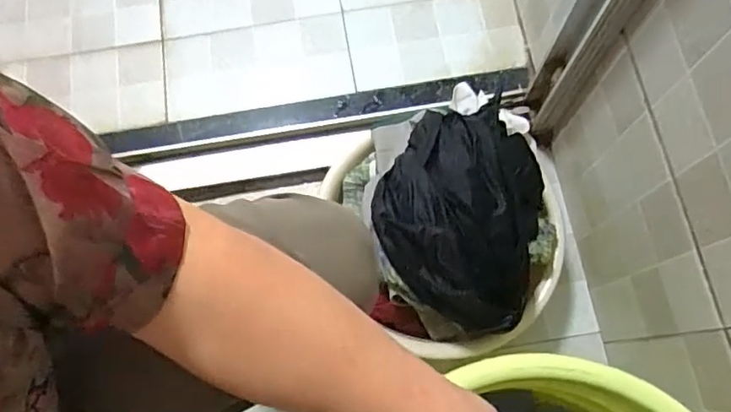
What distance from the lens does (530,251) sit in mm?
645

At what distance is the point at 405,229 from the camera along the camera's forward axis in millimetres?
607

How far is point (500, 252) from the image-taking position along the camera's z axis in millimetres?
608

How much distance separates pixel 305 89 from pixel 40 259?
2.444 ft

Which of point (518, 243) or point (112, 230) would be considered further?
point (518, 243)

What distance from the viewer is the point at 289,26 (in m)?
0.906

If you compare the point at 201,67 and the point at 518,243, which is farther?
the point at 201,67

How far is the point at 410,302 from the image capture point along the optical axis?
0.645 meters

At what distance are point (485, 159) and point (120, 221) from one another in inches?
18.51

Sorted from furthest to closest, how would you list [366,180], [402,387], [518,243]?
[366,180] → [518,243] → [402,387]

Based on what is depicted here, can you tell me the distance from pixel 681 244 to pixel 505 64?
0.439 meters

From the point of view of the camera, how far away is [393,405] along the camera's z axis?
291mm

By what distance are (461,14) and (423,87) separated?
6.75 inches

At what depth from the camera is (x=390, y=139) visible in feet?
2.373

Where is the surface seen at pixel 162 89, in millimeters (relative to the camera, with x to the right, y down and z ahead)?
(-328, -187, 892)

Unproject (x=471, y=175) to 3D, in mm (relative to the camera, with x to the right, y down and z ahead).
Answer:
(121, -35, 632)

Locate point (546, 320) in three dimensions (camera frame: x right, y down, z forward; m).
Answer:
(0.254, 0.161, 0.776)

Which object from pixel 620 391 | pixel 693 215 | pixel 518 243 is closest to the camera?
pixel 620 391

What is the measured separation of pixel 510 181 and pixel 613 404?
25.8 cm

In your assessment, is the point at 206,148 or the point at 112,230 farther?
the point at 206,148

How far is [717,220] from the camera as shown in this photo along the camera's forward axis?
49.4 centimetres

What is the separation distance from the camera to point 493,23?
0.922 meters

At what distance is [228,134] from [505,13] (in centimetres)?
49.9
